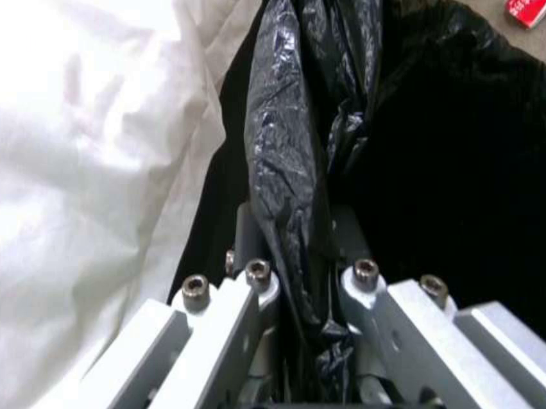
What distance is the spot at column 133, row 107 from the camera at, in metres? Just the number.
0.265
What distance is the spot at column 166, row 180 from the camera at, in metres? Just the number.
0.289
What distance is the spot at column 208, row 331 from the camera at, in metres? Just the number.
0.074
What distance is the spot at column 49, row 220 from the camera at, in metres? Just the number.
0.204
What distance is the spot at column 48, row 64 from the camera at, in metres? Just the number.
0.215
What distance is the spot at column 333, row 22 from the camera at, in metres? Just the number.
0.117
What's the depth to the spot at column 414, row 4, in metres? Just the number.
0.142
